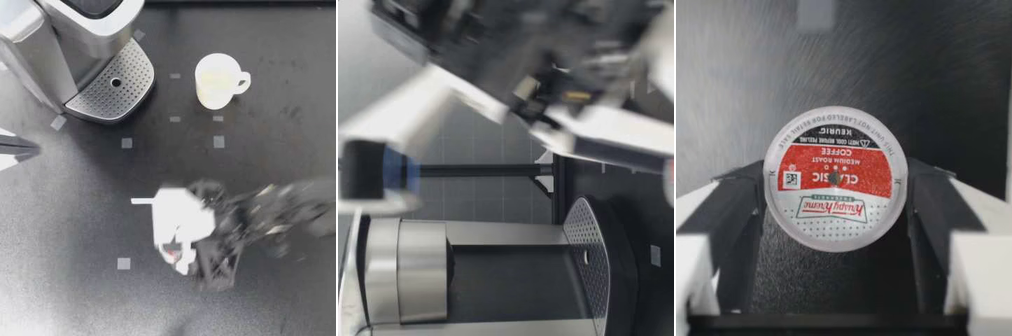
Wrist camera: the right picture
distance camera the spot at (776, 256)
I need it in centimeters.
23.0 cm
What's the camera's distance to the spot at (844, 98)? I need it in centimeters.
22.5 cm
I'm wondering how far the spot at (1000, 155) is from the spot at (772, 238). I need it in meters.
0.122 m
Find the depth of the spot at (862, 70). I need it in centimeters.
22.4 cm
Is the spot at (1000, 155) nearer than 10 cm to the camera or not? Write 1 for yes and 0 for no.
0
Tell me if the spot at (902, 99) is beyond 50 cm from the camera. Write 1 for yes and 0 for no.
0
